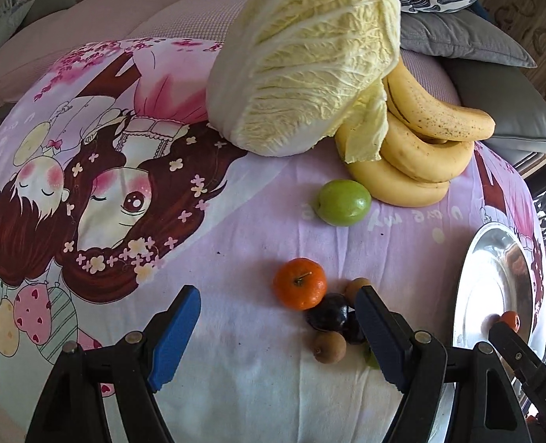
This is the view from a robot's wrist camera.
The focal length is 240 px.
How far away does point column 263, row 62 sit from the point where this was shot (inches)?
4.4 inches.

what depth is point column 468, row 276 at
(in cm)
20.8 centimeters.

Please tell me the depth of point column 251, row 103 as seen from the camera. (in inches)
5.5 inches.

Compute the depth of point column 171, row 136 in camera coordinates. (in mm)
208 millimeters.

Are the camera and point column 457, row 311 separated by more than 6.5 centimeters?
Yep.

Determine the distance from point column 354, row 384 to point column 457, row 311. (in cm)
11.4 centimeters.

